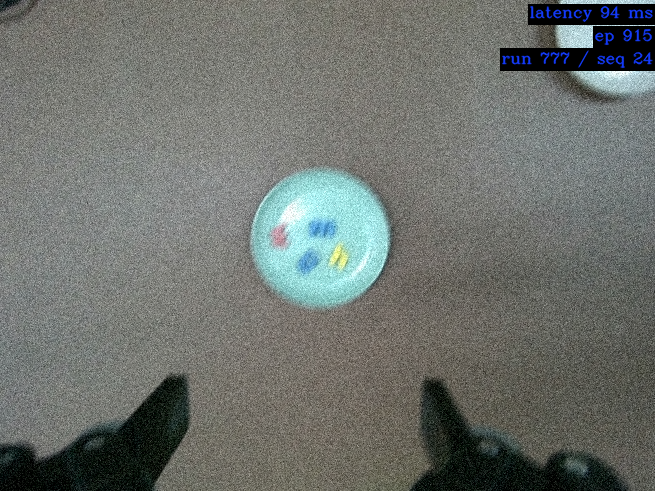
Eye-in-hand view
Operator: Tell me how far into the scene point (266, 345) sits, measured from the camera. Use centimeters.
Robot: 63 centimetres
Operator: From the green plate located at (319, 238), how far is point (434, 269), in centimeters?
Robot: 18 centimetres
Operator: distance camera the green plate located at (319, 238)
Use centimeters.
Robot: 60 centimetres
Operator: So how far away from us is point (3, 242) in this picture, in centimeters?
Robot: 62 centimetres
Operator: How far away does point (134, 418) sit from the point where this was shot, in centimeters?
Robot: 12 centimetres
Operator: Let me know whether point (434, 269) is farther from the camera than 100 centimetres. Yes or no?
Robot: no
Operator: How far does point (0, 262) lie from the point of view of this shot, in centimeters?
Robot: 62 centimetres
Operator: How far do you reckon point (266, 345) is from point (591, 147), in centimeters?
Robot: 57 centimetres
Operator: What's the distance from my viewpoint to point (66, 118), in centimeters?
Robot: 60 centimetres
